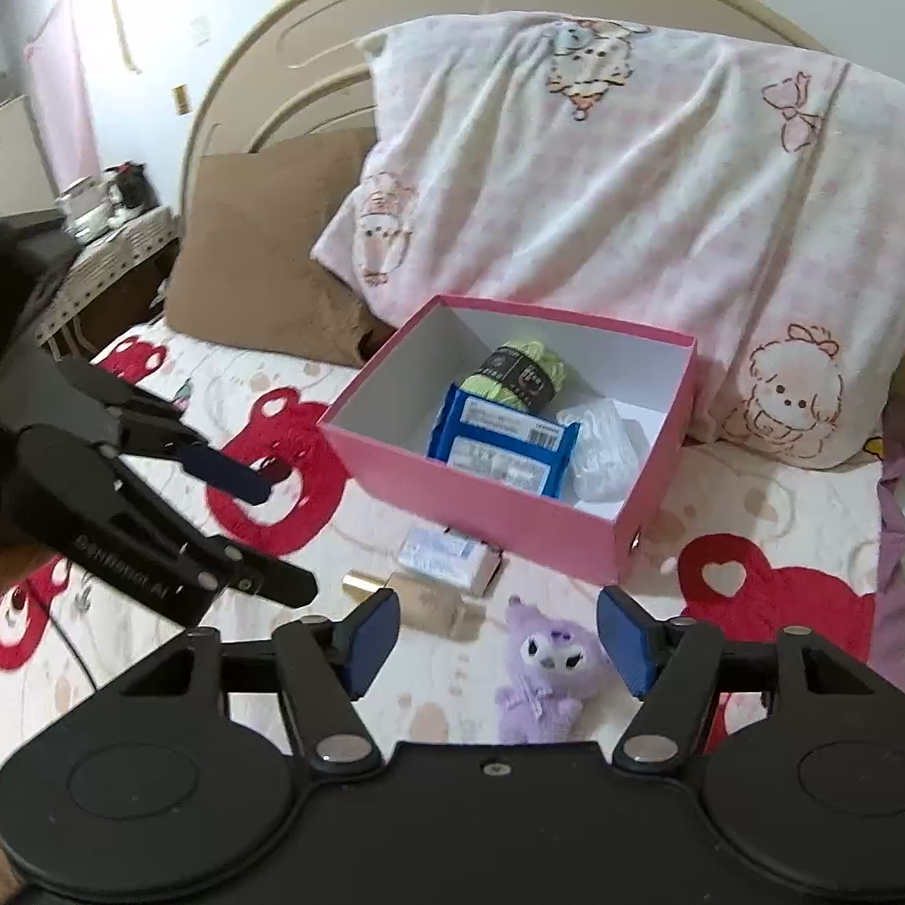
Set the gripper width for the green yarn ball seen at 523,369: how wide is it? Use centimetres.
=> Maybe 8.0 centimetres.
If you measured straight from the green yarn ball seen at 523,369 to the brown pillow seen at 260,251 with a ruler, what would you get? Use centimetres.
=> About 48.0 centimetres apart.
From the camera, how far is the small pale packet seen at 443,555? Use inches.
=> Roughly 17.2 inches.
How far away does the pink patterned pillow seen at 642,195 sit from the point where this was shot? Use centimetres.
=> Close to 39.5 centimetres.
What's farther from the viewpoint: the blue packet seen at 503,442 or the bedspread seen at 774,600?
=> The blue packet, I'd say.
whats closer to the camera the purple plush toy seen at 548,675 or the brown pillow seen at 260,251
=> The purple plush toy is the nearer one.
